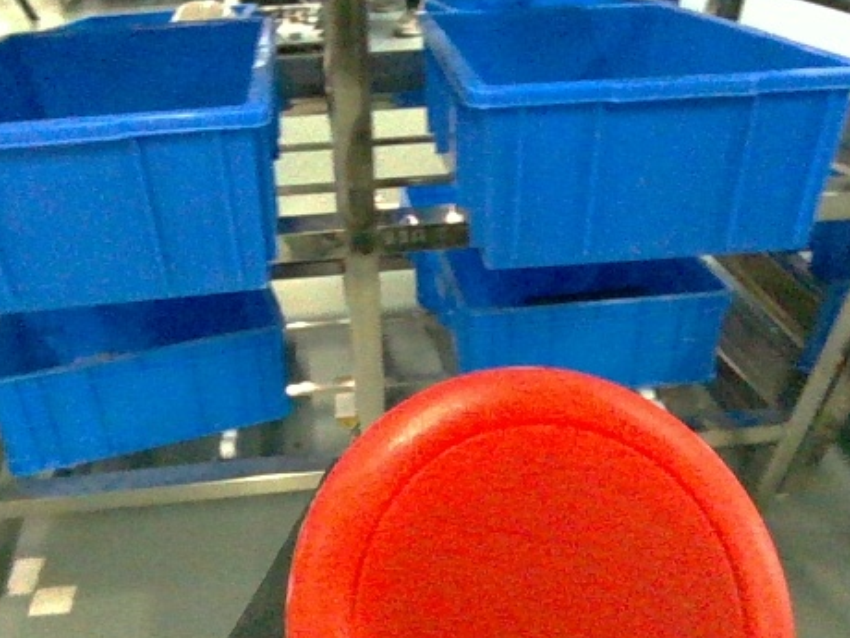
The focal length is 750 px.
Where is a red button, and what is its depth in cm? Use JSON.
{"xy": [542, 570], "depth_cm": 6.4}
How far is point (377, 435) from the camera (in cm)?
6.7
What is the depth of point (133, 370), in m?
1.048
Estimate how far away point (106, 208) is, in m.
0.622
